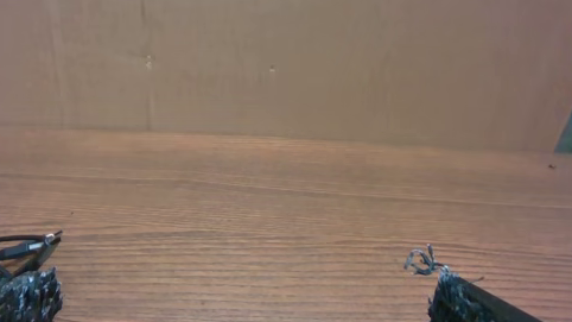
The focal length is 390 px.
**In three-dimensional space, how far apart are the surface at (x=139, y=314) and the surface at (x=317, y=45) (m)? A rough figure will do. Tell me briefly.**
Roughly 0.44m in a straight line.

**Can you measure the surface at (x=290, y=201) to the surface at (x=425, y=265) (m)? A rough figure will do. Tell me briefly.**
approx 0.16m

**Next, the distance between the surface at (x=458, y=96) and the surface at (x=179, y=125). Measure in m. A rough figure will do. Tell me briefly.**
About 0.45m, straight-line.

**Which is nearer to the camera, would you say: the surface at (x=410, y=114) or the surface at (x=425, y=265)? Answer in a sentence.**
The surface at (x=425, y=265) is nearer the lens.

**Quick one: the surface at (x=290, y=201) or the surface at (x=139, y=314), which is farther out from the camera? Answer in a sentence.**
The surface at (x=290, y=201) is further.

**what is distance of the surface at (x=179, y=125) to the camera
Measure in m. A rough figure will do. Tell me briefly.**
Maybe 0.62m.

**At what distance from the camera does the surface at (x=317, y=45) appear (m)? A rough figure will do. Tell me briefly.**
0.58m.

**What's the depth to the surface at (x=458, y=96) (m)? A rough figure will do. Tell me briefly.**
Roughly 0.63m.

